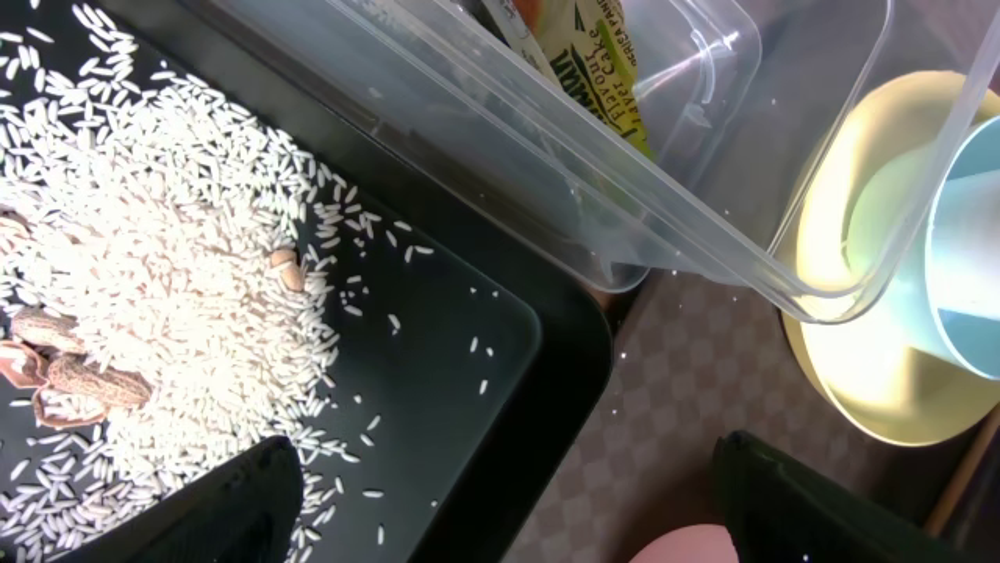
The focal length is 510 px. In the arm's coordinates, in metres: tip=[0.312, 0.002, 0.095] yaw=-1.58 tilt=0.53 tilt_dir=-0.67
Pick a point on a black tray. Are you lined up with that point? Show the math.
Black tray: at (491, 455)
Spot straight below the gripper: (409, 358)
Gap right in the image ≈ 0.031 m
Gap up in the image ≈ -0.040 m
Image right, in the arm's axes = (cos(yaw), sin(yaw)) = (cos(-1.58), sin(-1.58)) = (-0.009, -1.000)
Image up, in the arm's axes = (-sin(yaw), cos(yaw)) = (1.000, -0.009)
Move = gap right × image right + gap up × image up = 0.031 × (-0.009, -1.000) + (-0.040) × (1.000, -0.009) = (-0.040, -0.031) m
Goal = tip + move = (0.312, 0.002) + (-0.040, -0.031) = (0.272, -0.029) m
Length of the move = √((-0.040)² + (-0.031)²) = 0.051 m
Lined up (within 0.02 m)? 0.051 ≥ 0.02, so no
